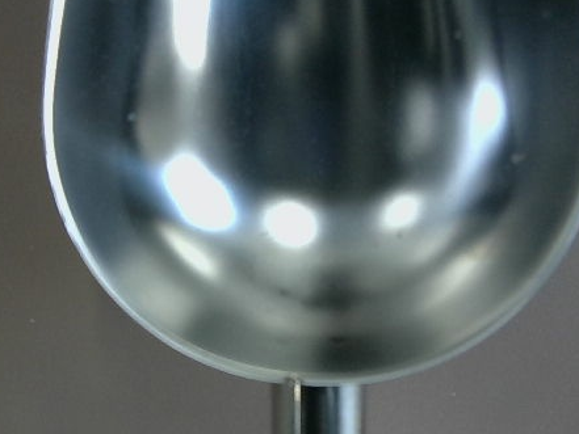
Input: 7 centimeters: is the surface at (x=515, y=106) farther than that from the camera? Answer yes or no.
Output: Yes
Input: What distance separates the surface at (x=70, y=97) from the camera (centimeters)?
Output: 10.9 centimeters
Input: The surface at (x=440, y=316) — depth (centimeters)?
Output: 10.5 centimeters
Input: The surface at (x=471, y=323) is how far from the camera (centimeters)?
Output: 10.4 centimeters
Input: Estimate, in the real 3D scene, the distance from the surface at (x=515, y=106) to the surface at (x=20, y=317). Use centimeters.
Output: 17.8 centimeters
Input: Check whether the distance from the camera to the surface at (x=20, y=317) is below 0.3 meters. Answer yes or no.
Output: Yes
